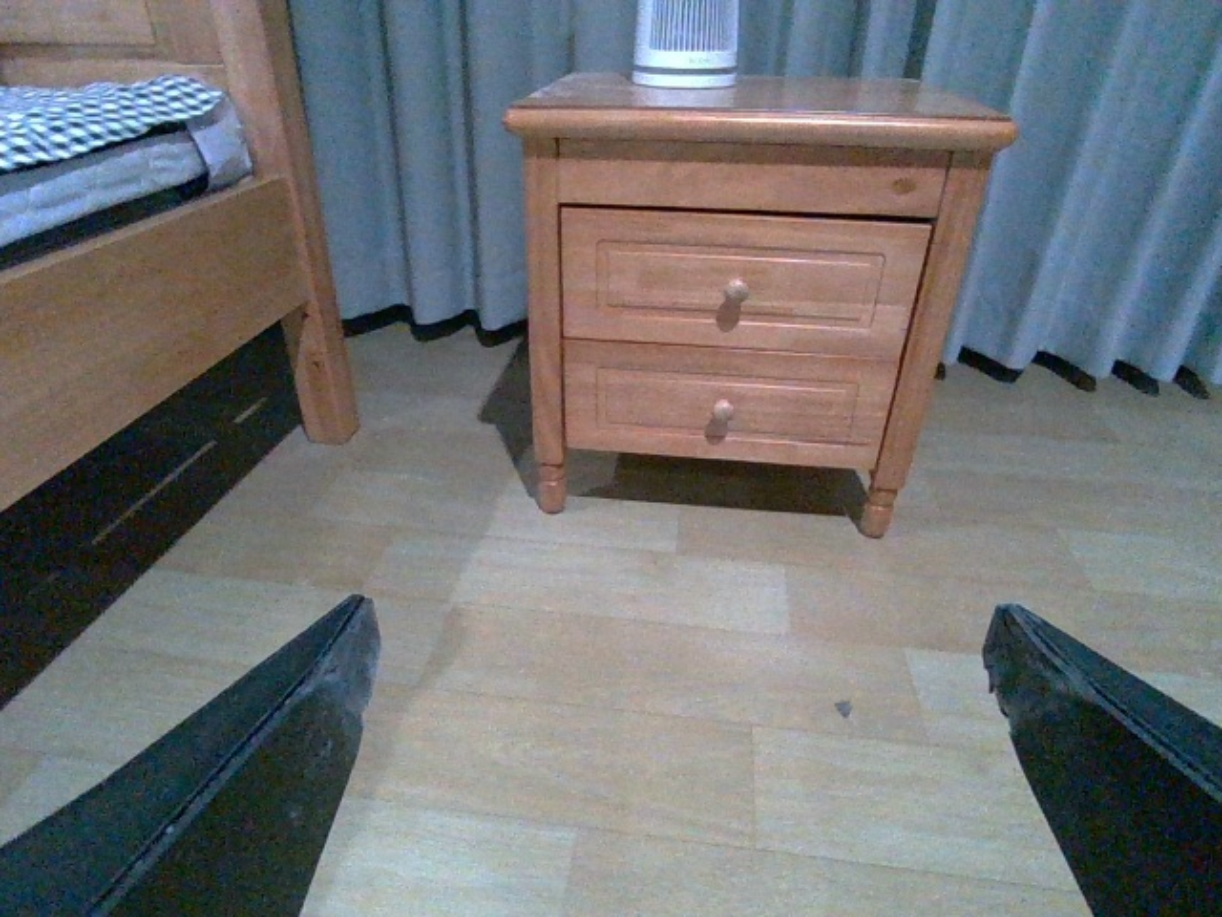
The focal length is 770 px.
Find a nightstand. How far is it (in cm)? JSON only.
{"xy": [749, 249], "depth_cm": 75.6}
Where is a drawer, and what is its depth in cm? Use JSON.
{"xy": [799, 285], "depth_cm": 76.8}
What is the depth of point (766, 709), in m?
0.730
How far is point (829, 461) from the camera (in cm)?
86.1
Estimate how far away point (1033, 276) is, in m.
1.169
